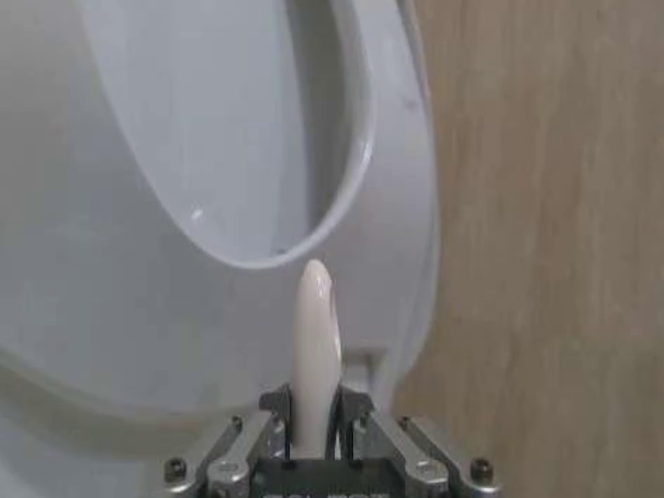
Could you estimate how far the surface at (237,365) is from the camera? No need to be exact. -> 25 centimeters from the camera.
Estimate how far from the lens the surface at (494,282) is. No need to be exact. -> 62 centimeters from the camera.
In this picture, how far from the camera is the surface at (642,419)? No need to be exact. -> Its depth is about 50 centimeters.
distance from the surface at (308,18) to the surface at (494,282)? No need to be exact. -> Around 39 centimeters.
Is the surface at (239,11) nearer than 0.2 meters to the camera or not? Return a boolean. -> False
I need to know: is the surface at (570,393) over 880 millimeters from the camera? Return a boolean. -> False
